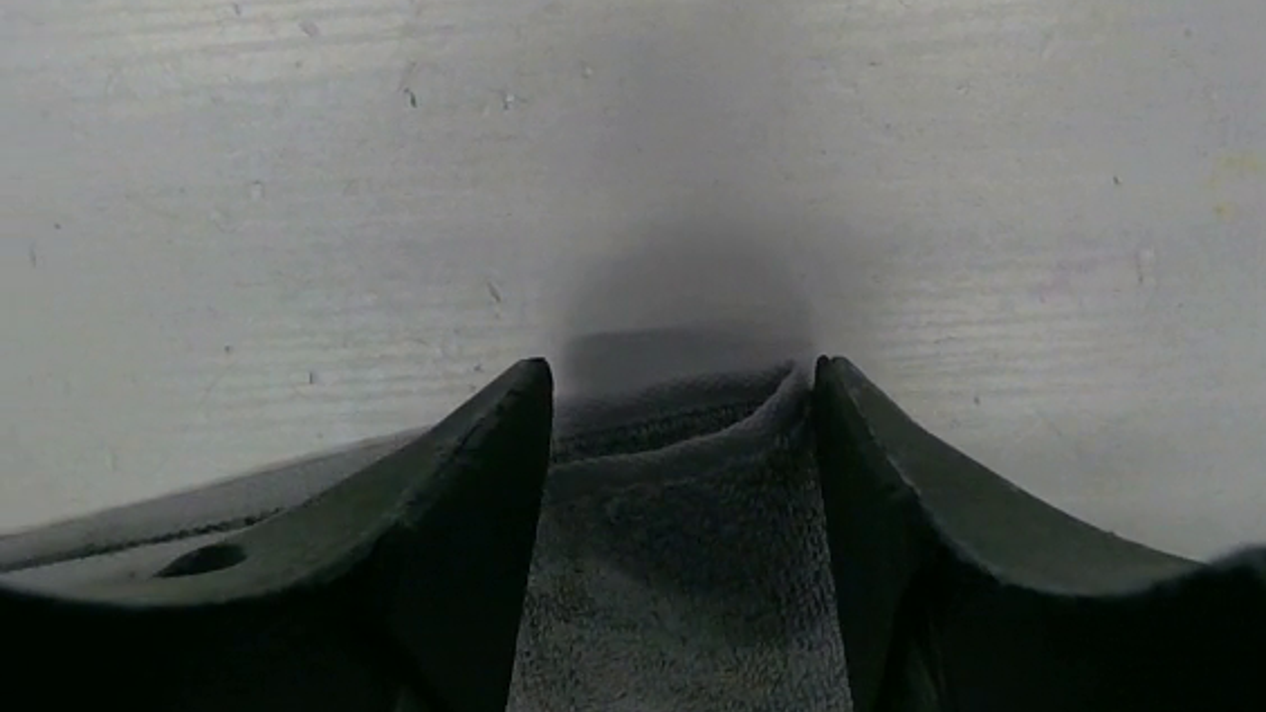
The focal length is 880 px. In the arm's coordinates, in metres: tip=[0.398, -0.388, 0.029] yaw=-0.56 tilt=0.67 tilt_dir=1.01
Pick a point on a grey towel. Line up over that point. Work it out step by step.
Grey towel: pixel (681, 636)
Spot straight below the gripper: (687, 349)
Offset right in the picture: about 0.000 m
Offset up in the picture: about -0.056 m
Picture right, in the arm's axes = (cos(yaw), sin(yaw)) = (cos(-0.56), sin(-0.56)) = (0.847, -0.531)
Picture up, in the arm's axes = (-sin(yaw), cos(yaw)) = (0.531, 0.847)
Move = offset right * picture right + offset up * picture up = 0.000 * (0.847, -0.531) + (-0.056) * (0.531, 0.847) = (-0.030, -0.047) m
Goal = tip + move = (0.398, -0.388) + (-0.030, -0.047) = (0.368, -0.435) m
Length of the move = sqrt((-0.030)^2 + (-0.047)^2) = 0.056 m
Lined up already (within 0.02 m)? 0.056 >= 0.02, so no
